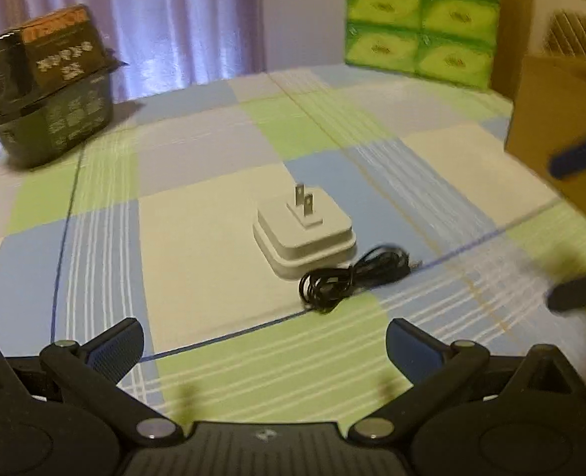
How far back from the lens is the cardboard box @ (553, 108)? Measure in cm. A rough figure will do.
Approximately 30 cm.
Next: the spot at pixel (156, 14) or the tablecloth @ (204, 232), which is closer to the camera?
Pretty sure it's the tablecloth @ (204, 232).
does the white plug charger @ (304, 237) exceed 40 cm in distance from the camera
No
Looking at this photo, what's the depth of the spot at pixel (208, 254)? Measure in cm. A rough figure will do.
I'd say 27 cm.
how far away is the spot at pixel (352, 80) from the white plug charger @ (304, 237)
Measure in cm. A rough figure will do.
Around 41 cm.
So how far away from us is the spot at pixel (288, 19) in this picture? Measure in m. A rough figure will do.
Looks like 1.06 m.
